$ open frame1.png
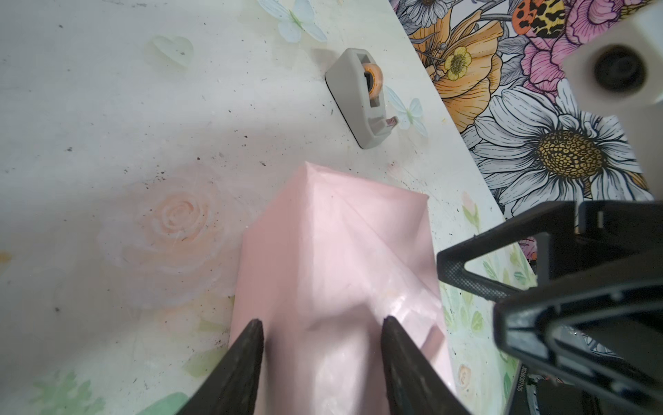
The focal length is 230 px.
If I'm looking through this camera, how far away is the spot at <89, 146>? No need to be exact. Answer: ~17 centimeters
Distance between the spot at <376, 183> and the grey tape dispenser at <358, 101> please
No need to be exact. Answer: ~22 centimeters
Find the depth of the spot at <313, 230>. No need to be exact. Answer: ~9 centimeters
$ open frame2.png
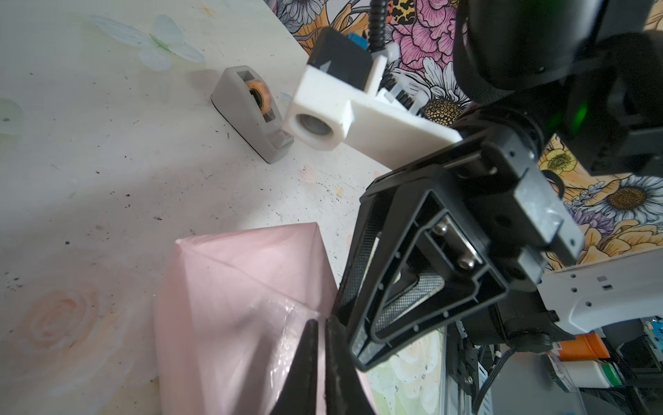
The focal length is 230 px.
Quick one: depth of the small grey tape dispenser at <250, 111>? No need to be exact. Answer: ~30 centimeters
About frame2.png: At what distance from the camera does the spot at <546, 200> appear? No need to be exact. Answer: ~10 centimeters
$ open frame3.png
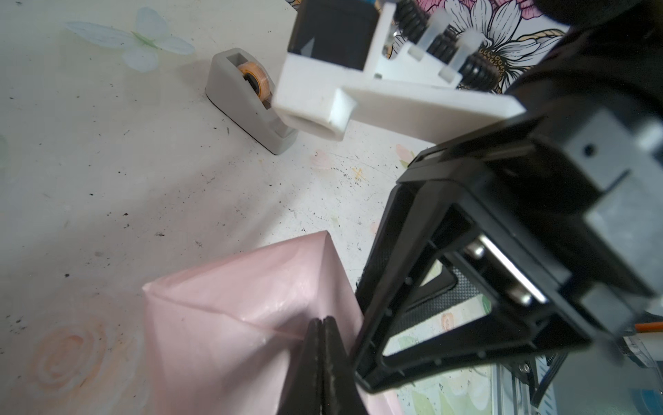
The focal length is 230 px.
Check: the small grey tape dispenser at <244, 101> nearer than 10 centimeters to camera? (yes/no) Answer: no
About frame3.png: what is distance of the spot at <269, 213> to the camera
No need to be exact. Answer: ~26 centimeters
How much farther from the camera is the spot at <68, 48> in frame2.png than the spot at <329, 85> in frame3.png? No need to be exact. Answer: 15 centimeters
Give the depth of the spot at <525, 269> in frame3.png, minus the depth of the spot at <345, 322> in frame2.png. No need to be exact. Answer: -5 centimeters
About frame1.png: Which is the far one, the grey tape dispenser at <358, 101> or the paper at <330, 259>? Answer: the grey tape dispenser
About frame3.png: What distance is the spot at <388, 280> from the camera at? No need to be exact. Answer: ~9 centimeters
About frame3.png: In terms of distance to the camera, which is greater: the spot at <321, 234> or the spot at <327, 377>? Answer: the spot at <321, 234>
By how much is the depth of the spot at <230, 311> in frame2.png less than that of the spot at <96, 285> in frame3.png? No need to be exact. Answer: 7 centimeters
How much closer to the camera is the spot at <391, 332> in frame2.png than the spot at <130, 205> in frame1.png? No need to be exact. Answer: 6 centimeters
